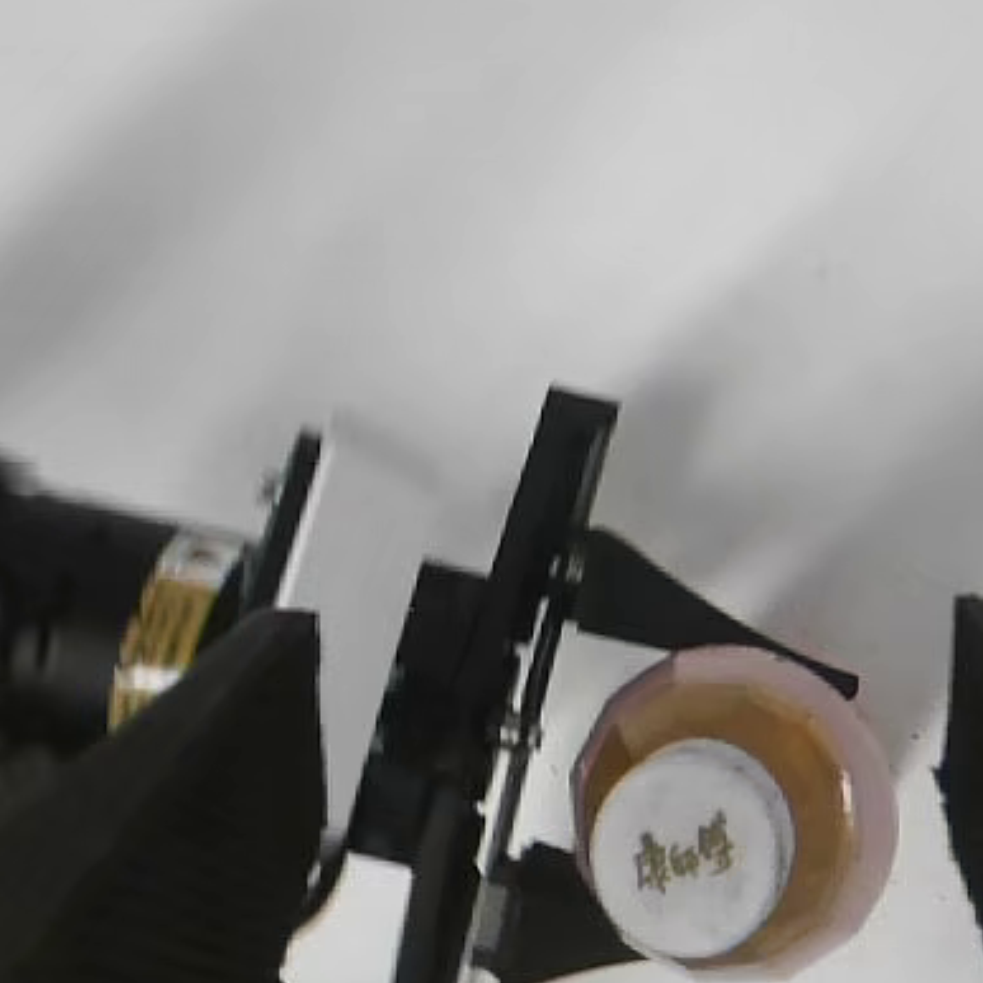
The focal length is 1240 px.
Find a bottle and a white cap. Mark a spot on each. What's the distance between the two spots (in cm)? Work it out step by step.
Bottle: at (732, 786), depth ~ 18.5 cm
White cap: at (692, 836), depth ~ 18.4 cm
Offset in the image plane ~ 0.9 cm
Depth offset = 18.5 - 18.4 = 0.1 cm
Total distance = sqrt(offset in the image plane**2 + depth offset**2) = sqrt(0.9**2 + 0.1**2) = 0.9 cm
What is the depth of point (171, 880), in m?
0.09
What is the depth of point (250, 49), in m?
0.46
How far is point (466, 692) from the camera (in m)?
0.26
